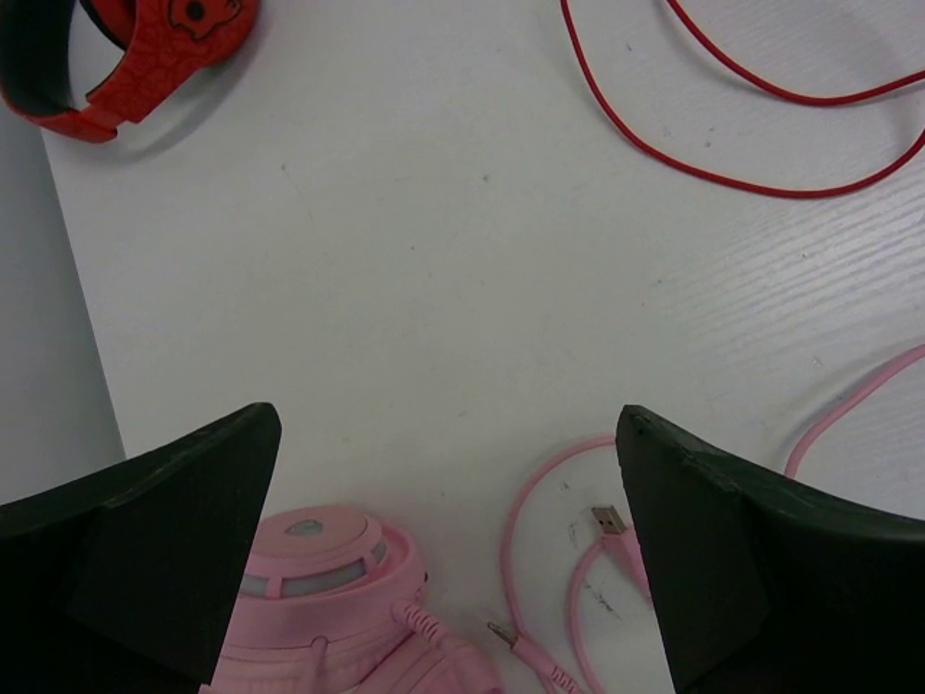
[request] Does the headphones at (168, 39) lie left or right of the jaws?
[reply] Should be left.
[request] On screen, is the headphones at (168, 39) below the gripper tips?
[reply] No.
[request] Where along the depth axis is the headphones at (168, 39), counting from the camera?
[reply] The depth is 28.5 cm.
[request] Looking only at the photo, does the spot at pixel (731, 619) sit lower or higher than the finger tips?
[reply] The spot at pixel (731, 619) is lower in the photo.
